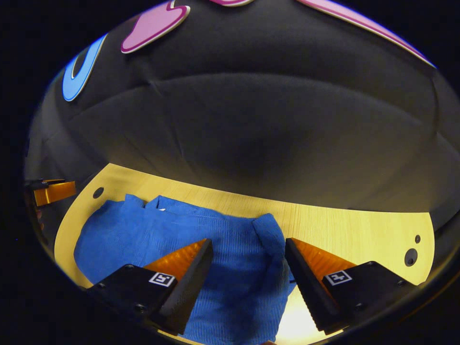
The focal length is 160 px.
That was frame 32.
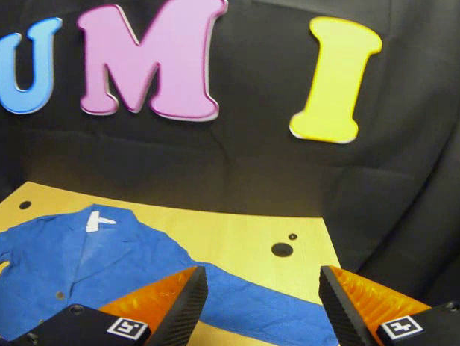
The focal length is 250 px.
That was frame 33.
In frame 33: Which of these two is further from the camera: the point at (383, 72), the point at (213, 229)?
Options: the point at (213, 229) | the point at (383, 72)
the point at (213, 229)
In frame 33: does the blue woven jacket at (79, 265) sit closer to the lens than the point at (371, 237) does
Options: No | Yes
Yes
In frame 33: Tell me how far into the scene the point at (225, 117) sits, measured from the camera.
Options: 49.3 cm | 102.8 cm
49.3 cm
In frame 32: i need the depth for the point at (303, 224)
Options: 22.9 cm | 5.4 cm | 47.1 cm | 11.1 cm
22.9 cm
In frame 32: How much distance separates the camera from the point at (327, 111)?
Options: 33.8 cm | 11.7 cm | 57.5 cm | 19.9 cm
11.7 cm
